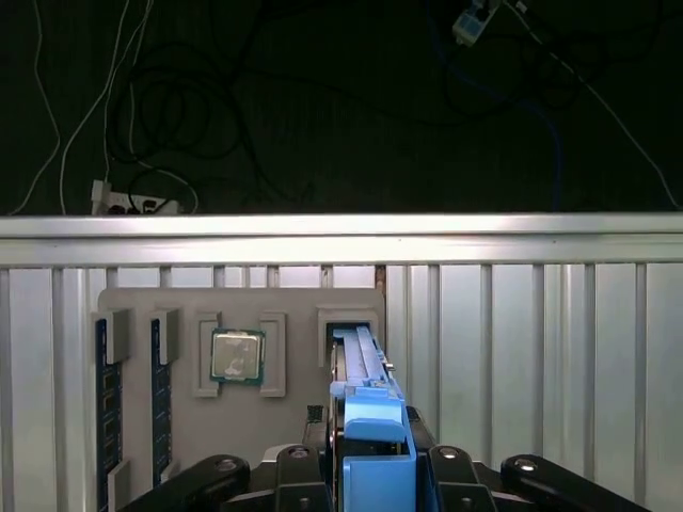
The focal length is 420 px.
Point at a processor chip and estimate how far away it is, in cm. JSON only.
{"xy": [236, 349], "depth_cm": 29.3}
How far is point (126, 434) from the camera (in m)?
0.303
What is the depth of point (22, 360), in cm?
31.0
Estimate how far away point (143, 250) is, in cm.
31.1
